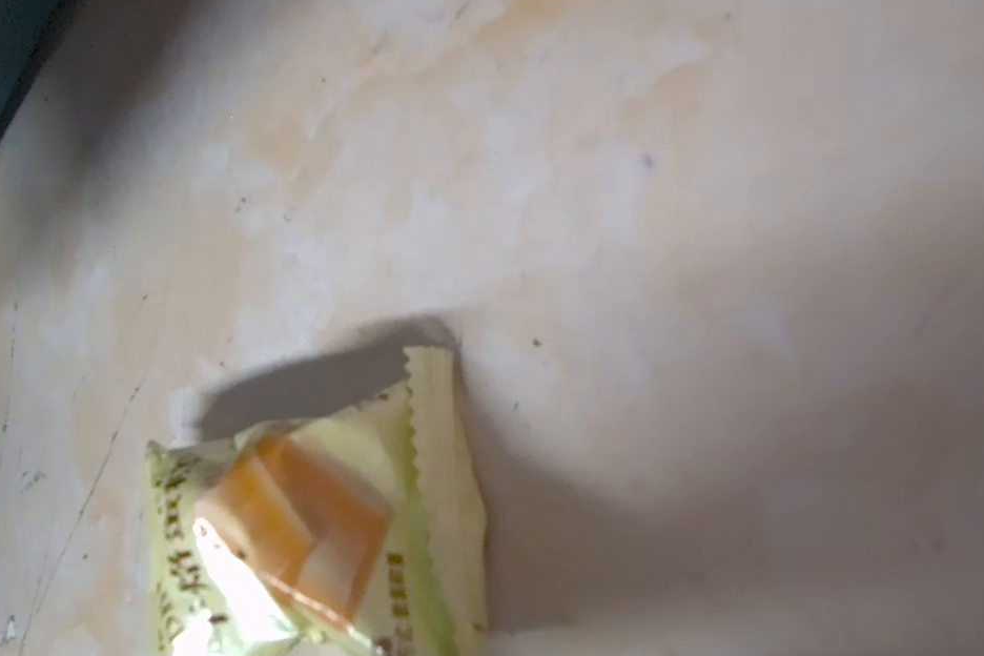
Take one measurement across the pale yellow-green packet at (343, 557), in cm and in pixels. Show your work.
Physical size ≈ 5.2 cm
Opposite edges: (151, 562), (484, 555)
Apparent size = √((484 − 151)² + (562 − 555)²) = 333 px
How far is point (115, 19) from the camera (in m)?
0.169
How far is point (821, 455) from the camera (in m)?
0.082
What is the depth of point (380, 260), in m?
0.120
